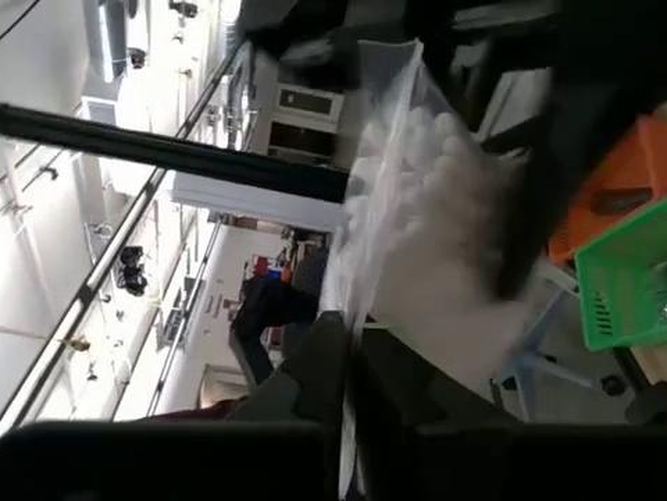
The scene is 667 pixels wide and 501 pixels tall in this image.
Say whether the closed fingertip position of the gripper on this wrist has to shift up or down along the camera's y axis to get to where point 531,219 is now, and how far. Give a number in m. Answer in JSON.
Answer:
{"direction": "up", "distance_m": 0.028}

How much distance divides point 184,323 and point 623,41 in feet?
16.667

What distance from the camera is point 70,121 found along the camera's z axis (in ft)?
1.817

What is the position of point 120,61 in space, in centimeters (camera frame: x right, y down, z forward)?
(-165.1, -145.7, 337.0)

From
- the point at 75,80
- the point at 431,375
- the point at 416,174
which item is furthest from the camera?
the point at 75,80

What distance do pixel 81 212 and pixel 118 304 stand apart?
1066 mm

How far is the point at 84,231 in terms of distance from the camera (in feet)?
13.042

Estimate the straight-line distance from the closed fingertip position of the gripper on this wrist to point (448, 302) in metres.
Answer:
0.035

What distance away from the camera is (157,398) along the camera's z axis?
180.10 inches

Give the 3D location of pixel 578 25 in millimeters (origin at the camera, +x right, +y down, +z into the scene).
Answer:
(59, -54, 113)

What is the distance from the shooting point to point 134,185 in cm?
392.7

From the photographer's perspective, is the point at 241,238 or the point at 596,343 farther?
the point at 241,238

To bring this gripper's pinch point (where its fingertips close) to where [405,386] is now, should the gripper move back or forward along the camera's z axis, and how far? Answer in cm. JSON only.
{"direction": "back", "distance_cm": 4.0}

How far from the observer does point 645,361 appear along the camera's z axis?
471mm

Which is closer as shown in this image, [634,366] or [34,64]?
[634,366]

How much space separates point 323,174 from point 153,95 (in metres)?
4.029

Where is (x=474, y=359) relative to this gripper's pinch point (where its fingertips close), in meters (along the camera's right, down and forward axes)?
(0.038, 0.012, 0.023)

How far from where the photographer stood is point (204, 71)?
176.10 inches

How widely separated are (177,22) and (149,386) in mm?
3626

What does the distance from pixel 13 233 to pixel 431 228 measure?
366.6 centimetres

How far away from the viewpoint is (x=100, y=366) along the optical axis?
14.118 ft

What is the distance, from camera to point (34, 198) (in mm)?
3178

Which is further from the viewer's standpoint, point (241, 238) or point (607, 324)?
point (241, 238)

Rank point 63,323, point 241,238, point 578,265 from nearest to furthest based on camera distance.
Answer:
point 578,265
point 63,323
point 241,238

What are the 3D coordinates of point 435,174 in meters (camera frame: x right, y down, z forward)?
(0.028, -0.021, 0.128)

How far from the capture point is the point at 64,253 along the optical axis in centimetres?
369.0
